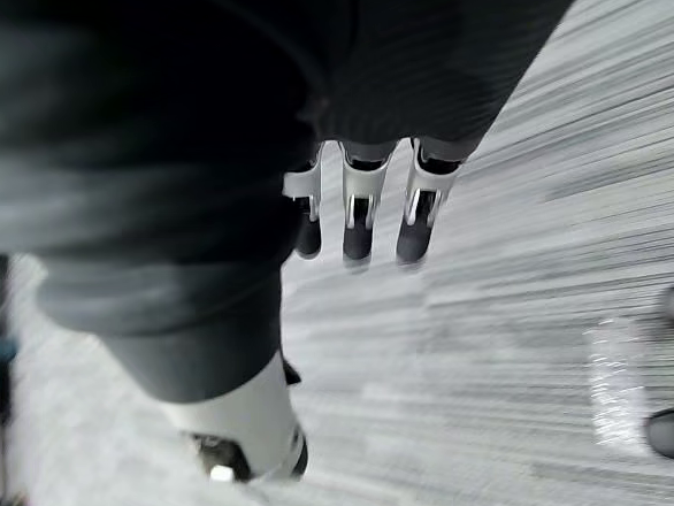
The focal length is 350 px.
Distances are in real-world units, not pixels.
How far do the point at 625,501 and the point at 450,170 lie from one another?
24.82 inches

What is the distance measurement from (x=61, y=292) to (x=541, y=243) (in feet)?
2.06

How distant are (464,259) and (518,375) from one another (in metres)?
0.21

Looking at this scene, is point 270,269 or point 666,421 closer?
point 270,269

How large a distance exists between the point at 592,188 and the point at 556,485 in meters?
0.46

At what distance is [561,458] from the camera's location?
20.58 inches

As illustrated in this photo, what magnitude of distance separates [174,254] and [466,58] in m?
0.06

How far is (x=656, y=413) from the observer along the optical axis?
0.46 m

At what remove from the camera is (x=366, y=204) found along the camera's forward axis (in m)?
0.16

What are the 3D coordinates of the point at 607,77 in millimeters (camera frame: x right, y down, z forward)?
(400, -258, 536)

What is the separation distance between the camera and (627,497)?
470 mm

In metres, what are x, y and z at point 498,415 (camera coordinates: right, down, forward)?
(0.275, 0.279, 0.584)

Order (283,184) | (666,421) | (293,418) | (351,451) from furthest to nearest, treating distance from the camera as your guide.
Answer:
(351,451) → (666,421) → (293,418) → (283,184)

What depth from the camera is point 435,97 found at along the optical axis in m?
0.08

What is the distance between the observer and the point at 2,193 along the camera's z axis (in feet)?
0.14

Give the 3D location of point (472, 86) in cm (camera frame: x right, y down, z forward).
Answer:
(2.8, -3.5, 7.7)

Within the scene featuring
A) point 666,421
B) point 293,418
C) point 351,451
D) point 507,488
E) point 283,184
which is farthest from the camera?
point 351,451

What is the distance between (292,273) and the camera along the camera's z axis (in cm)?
90.1

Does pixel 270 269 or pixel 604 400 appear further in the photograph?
pixel 604 400

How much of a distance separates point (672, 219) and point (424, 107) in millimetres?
587

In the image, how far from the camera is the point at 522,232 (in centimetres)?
58.0

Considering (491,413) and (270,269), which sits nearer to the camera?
(270,269)

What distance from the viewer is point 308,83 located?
0.06 m
